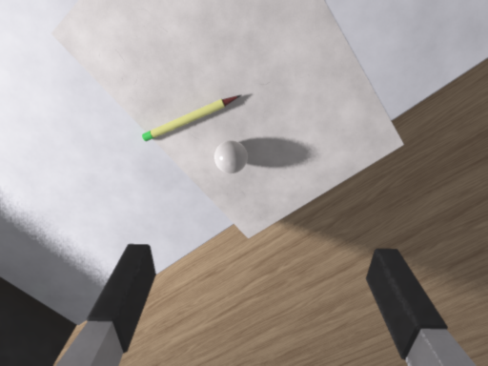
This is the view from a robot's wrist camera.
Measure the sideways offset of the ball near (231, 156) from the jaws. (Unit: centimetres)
2.6 centimetres left or so.
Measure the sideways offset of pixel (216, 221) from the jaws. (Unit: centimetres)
5.3 centimetres left or so.
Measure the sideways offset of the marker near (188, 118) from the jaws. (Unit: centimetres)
8.1 centimetres left or so.
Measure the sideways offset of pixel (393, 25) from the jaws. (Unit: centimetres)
15.3 centimetres right or so.
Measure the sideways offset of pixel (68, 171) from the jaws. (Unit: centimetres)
26.2 centimetres left or so.
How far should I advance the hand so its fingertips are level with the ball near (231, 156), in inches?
Still 10.0 inches.
